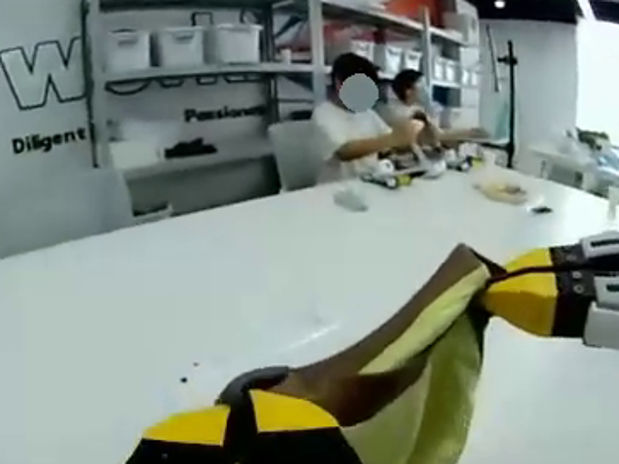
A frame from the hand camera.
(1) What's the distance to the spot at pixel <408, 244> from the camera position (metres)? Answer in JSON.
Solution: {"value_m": 0.828}
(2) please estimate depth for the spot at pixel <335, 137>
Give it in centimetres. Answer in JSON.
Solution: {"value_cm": 156.4}
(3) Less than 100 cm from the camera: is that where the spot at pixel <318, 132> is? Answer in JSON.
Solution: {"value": false}
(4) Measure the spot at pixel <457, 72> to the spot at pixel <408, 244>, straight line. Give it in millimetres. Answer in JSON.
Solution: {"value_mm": 3895}
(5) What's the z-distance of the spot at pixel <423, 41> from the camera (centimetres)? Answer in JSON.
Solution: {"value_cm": 322.1}
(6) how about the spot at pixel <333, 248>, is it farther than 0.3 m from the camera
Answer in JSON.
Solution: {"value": true}
